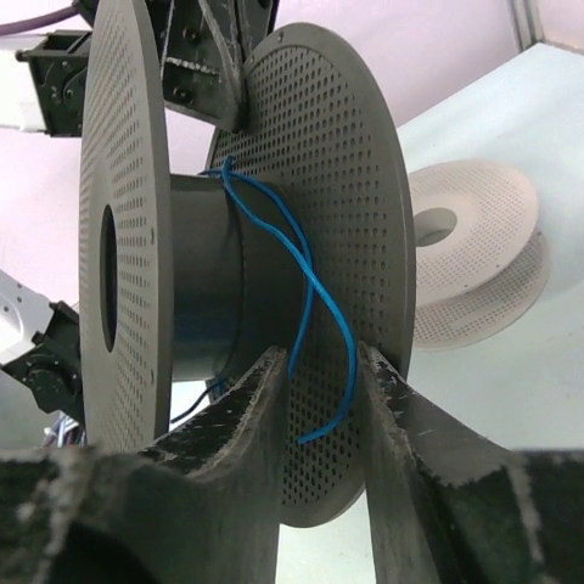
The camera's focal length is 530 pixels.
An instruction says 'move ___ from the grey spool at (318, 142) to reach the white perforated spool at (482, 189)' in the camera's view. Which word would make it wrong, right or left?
left
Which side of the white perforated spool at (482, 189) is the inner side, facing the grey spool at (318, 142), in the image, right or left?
left
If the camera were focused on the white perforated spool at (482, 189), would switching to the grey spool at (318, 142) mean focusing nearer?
yes
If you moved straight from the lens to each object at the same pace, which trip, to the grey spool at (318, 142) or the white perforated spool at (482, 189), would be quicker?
the grey spool
